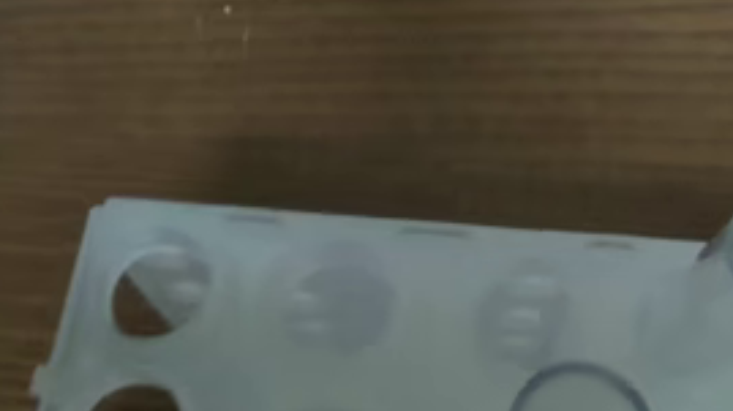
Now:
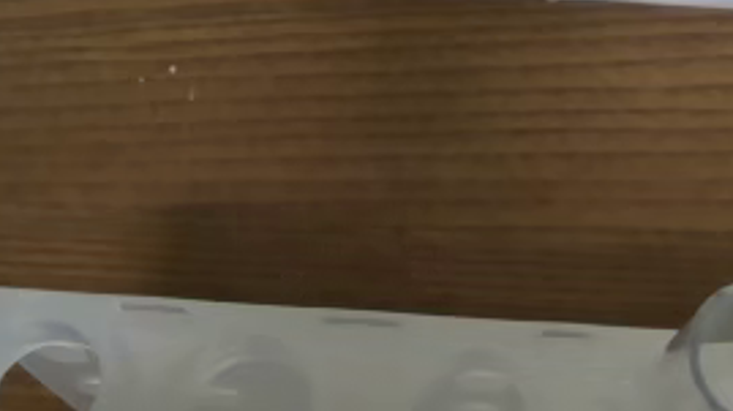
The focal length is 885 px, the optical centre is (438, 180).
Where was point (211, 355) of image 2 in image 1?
[304, 258]
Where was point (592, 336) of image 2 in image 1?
[633, 247]
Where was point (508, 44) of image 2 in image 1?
out of view
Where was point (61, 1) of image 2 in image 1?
out of view
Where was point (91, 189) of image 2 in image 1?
[155, 121]
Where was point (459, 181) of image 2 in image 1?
[497, 118]
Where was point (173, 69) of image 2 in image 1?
[227, 10]
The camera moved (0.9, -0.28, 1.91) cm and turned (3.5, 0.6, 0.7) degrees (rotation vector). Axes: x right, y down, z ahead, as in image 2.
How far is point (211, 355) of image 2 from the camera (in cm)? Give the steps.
Same point in image 1: (304, 258)
Lens distortion: small
With the camera's turn undone = (304, 258) rotated by (-3.5, -0.6, -0.7) degrees = (295, 315)
Parallax in x = 295 − 211 = 84 px
Pixels from centre = 295 − 438 = -143 px
Depth = (focal length × move right − pixels from centre × move ahead) / parallax = (885 × 0.9 − (-143) × 1.91) / 84 = (796.5 − (-273.13)) / 84 = 1069.63 / 84 = 12.7 cm
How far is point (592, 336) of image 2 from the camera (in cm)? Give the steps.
Same point in image 1: (633, 247)
Lens distortion: small
With the camera's turn undone = (633, 247) rotated by (-3.5, -0.6, -0.7) degrees = (626, 299)
Parallax in y = 299 − 336 = -37 px
Pixels from centre = 299 − 180 = 119 px
Depth = (focal length × move down − pixels from centre × move ahead) / parallax = (885 × (-0.28) − 119 × 1.91) / (-37) = (-247.8 − 227.29) / (-37) = -475.09 / (-37) = 12.8 cm
